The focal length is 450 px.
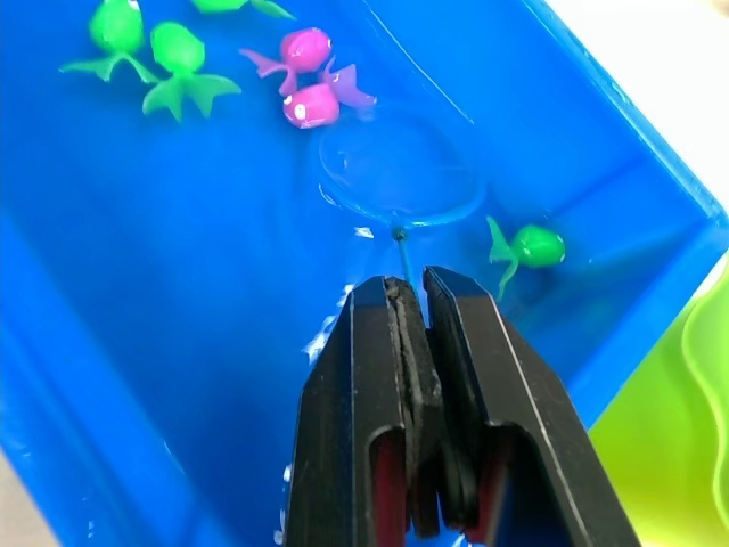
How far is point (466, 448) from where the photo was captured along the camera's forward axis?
0.061 metres

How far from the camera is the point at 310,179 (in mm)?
177

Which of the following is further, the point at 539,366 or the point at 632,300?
the point at 632,300

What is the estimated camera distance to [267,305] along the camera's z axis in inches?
6.03

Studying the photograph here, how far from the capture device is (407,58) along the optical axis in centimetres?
21.0

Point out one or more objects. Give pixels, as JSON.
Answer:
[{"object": "net", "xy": [399, 173]}]

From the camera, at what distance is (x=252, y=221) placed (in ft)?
0.538

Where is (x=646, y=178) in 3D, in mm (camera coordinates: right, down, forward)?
(107, -35, 167)

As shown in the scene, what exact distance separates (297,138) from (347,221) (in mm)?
41

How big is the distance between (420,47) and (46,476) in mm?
205

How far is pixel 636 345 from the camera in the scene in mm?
124

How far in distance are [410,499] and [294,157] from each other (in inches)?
5.69

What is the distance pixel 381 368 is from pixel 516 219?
0.513 feet

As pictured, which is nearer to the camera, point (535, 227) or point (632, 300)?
point (632, 300)

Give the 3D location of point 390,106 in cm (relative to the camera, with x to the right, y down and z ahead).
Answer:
(1.2, -7.5, 20.3)

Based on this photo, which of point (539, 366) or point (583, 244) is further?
point (583, 244)

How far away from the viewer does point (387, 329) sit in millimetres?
70

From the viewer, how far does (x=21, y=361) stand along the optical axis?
0.249 feet
